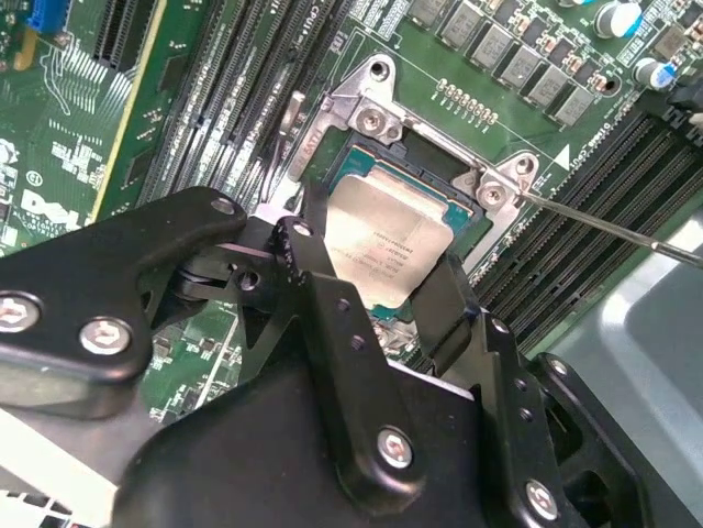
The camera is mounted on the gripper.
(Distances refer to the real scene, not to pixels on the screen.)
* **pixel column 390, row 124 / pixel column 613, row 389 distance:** 11.9 centimeters
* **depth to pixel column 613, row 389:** 15.1 centimeters
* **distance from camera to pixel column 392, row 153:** 13.8 centimeters
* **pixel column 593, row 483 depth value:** 9.2 centimeters
